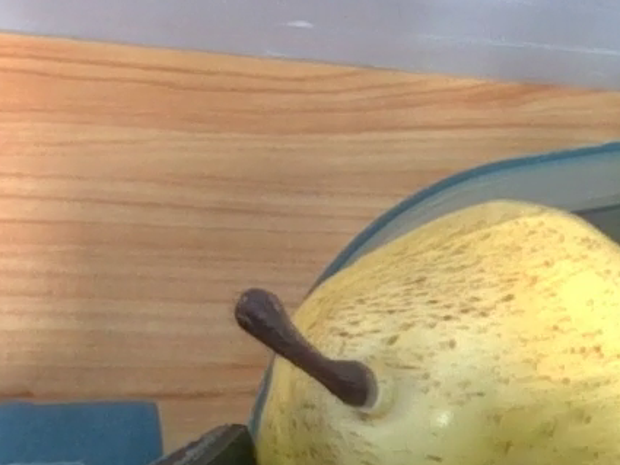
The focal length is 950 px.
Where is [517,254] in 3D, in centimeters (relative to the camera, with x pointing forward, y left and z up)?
(13.8, -3.1, -0.3)

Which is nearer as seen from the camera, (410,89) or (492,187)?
(492,187)

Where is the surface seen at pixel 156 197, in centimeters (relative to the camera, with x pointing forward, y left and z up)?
(26.6, 3.8, 0.8)

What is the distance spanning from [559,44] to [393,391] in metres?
0.175

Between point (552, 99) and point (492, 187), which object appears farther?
point (552, 99)

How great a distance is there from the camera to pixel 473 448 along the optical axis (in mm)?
127

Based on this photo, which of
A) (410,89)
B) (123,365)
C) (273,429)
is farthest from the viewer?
(410,89)

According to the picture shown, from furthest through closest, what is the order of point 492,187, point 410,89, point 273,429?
point 410,89 > point 492,187 > point 273,429

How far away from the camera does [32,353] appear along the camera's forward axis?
0.250 metres

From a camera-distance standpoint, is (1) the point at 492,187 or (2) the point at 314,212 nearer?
(1) the point at 492,187

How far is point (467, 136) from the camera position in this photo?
0.289 metres

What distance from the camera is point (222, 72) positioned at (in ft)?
0.914

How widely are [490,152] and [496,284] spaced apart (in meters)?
0.161

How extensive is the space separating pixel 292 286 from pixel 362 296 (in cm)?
12.8

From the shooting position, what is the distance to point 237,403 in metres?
0.256

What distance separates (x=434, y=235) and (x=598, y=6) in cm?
13.9

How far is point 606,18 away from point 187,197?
125 millimetres

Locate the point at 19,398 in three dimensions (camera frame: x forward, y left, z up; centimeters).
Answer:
(24.7, 6.9, -4.1)

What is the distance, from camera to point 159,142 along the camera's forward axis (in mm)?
270

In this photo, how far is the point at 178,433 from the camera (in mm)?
252

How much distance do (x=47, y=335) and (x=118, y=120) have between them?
60 mm

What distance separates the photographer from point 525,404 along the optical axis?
126mm

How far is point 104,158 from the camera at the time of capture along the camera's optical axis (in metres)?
0.266
